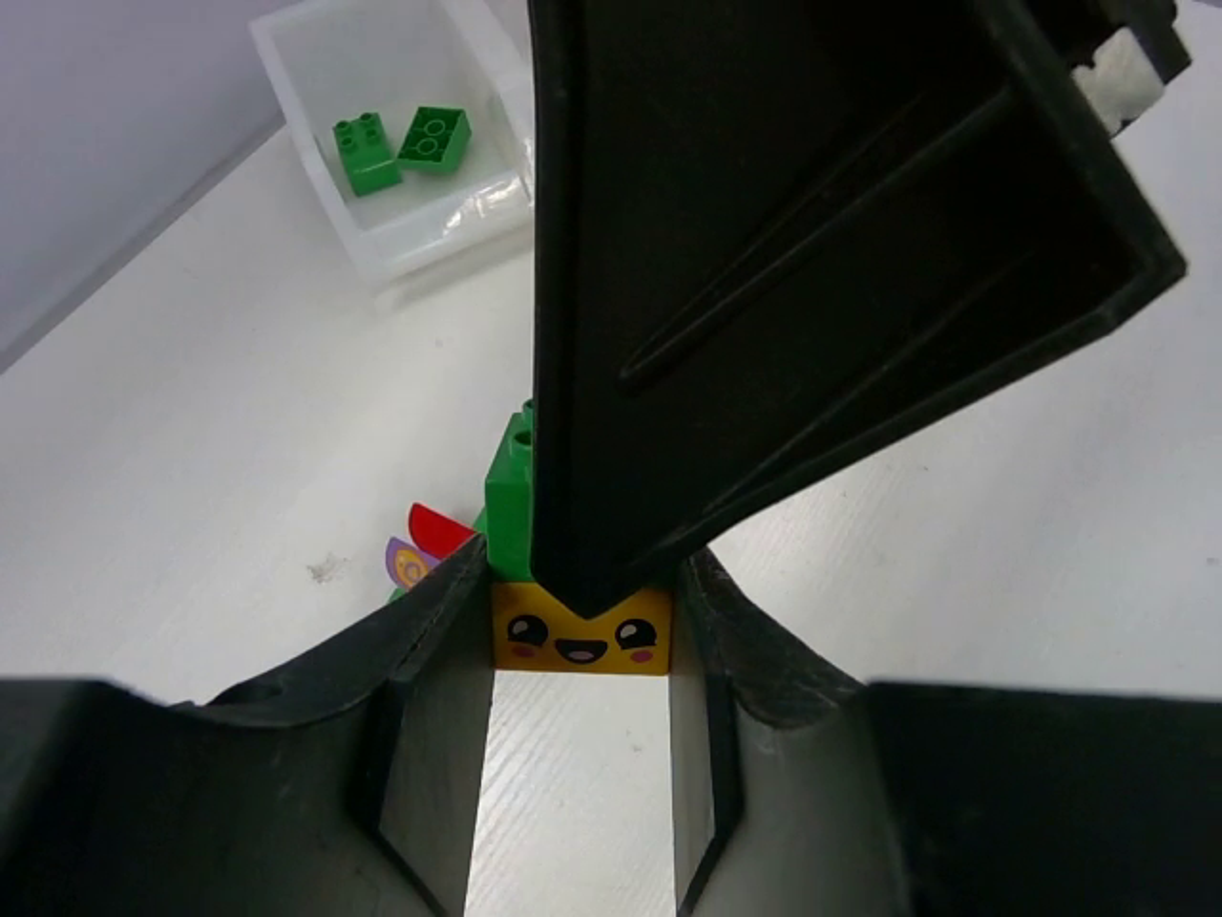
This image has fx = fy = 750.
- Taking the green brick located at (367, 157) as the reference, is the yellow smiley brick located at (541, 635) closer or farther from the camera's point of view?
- closer
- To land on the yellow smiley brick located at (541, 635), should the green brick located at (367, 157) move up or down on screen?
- down
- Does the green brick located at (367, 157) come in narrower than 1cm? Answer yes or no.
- no
